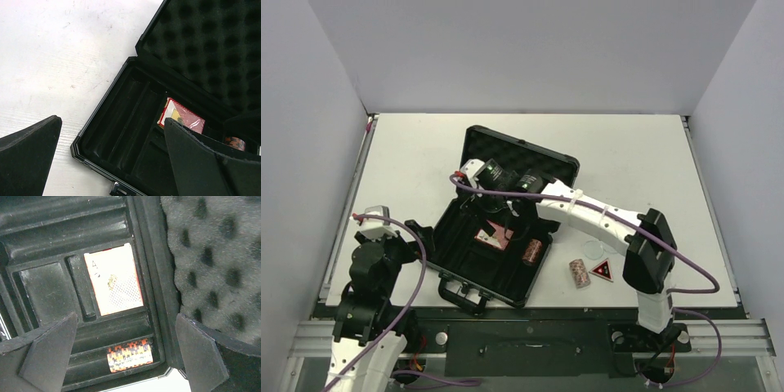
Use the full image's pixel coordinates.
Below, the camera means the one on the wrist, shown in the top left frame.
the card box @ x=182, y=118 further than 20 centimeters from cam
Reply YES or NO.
YES
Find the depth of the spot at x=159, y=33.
About 33.3 centimeters.
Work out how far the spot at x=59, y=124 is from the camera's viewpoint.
Somewhere near 14.5 centimeters.
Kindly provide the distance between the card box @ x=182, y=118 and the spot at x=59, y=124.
26.6 centimeters
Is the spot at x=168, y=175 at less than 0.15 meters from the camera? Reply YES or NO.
NO
